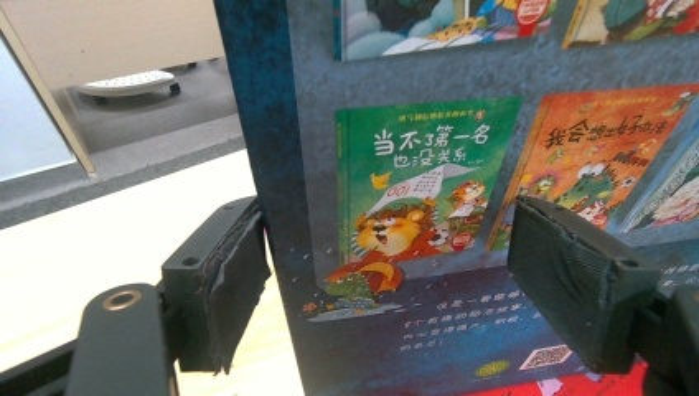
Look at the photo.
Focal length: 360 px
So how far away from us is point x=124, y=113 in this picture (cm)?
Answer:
Approximately 164.9 centimeters
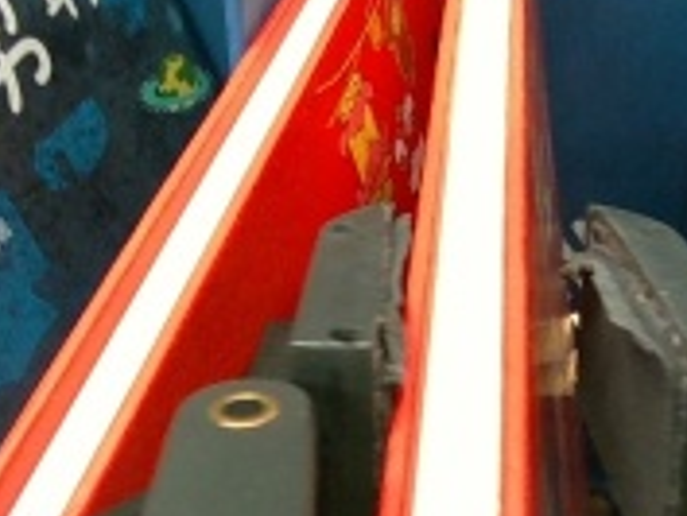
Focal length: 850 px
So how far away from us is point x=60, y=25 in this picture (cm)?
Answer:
Approximately 18.4 centimeters
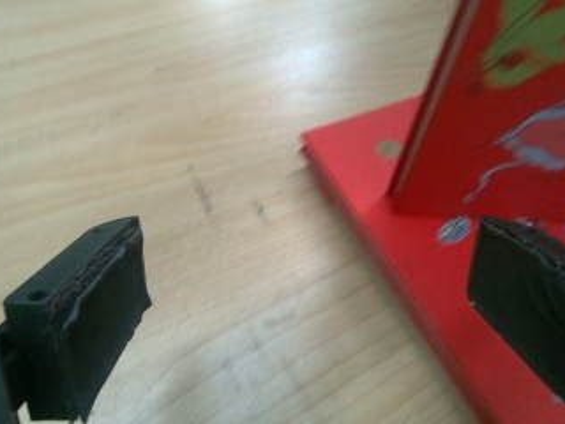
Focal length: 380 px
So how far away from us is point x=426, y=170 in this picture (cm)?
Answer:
Approximately 13.6 centimeters
